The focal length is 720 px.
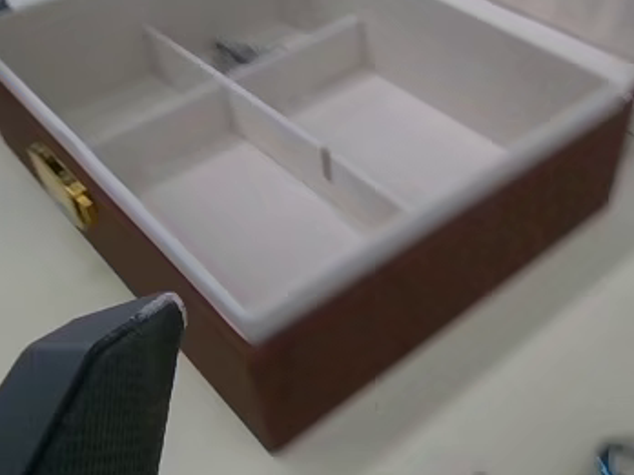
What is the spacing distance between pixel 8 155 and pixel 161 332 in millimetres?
282

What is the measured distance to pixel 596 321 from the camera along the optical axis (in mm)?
243

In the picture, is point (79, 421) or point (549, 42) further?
point (549, 42)

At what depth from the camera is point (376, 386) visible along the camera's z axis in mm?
232

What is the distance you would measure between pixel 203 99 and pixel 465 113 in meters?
0.115

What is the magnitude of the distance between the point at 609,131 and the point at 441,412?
0.116 metres

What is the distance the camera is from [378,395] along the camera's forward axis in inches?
9.04

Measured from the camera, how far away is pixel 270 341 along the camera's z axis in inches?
7.39

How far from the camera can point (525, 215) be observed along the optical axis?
9.41 inches

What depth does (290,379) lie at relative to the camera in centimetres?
20.0

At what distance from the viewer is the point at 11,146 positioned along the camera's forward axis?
33.5 cm

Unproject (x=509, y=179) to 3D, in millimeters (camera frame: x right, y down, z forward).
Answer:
(61, -18, 222)

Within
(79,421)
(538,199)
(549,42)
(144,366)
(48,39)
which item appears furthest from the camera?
(48,39)

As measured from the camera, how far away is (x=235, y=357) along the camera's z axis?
195 mm

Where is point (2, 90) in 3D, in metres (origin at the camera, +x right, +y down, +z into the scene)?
(-0.126, -0.059, 0.297)

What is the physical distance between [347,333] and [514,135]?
136 millimetres

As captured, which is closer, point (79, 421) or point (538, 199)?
point (79, 421)

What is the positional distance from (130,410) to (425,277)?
0.146 m

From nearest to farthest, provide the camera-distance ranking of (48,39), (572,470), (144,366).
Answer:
(144,366)
(572,470)
(48,39)

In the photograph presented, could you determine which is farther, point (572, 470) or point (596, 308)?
point (596, 308)

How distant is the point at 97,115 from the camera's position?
0.349 m

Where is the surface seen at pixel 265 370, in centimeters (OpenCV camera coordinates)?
(-1.4, 3.6, 19.0)

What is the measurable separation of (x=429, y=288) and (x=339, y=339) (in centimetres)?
3.6
